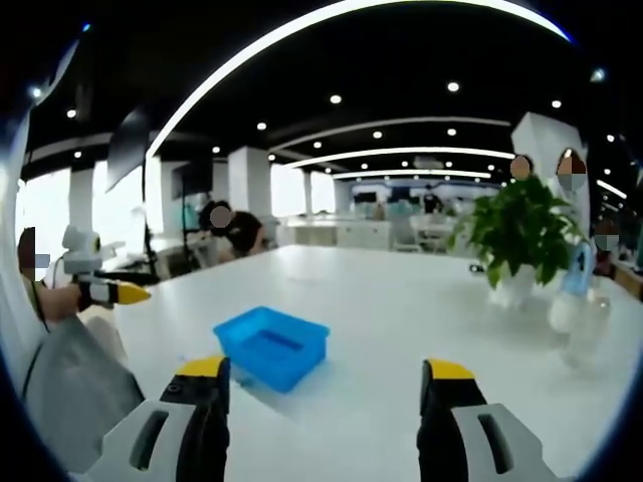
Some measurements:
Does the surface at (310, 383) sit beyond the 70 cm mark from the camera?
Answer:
no
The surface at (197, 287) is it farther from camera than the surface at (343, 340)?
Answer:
yes
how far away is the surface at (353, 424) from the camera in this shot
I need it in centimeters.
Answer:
19.5
